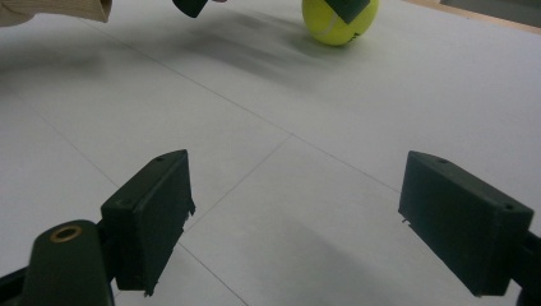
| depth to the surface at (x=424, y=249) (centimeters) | 12.9 |
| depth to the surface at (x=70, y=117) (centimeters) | 18.0 |
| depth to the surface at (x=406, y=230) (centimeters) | 13.6 |
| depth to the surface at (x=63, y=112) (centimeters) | 18.3 |
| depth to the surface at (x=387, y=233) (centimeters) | 13.4 |
